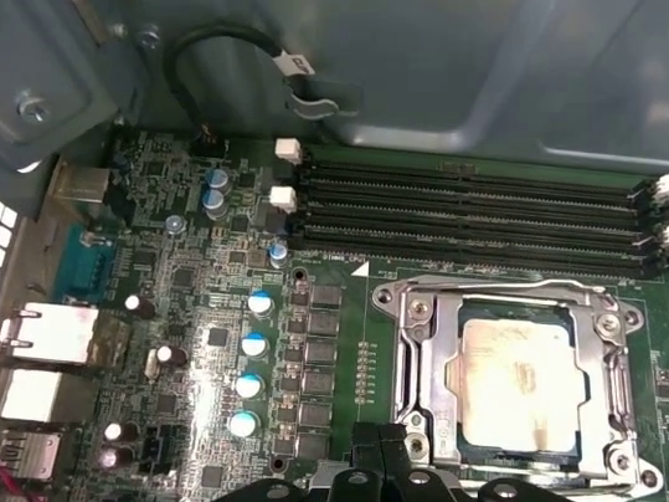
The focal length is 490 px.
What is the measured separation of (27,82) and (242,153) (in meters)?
0.09

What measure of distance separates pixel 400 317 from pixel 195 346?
0.07 m

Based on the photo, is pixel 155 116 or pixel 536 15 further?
pixel 155 116

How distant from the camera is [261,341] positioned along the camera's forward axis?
168 mm

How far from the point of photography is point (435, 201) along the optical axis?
0.19 m

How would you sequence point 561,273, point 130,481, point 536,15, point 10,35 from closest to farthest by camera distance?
1. point 10,35
2. point 536,15
3. point 130,481
4. point 561,273

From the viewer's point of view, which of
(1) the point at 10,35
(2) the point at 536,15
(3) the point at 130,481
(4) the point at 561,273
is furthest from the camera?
(4) the point at 561,273

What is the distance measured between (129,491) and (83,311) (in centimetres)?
6.1

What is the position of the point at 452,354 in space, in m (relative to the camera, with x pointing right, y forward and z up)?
(0.041, 0.170, -0.036)

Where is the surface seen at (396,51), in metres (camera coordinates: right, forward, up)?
(0.020, 0.159, 0.064)

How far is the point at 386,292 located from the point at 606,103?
0.10m

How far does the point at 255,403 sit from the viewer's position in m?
0.17

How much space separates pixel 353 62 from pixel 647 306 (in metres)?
0.14

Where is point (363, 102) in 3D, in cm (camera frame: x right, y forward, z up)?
(1.1, 18.6, 5.6)

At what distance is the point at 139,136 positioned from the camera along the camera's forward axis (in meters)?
0.20

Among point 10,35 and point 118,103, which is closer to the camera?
point 10,35

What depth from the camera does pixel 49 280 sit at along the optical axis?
165 mm

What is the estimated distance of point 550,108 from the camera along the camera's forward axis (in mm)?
174

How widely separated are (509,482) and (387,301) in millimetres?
84

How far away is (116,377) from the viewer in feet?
0.56

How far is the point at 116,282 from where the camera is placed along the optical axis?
0.18 metres

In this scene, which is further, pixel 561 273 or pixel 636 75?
pixel 561 273

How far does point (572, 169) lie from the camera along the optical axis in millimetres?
200
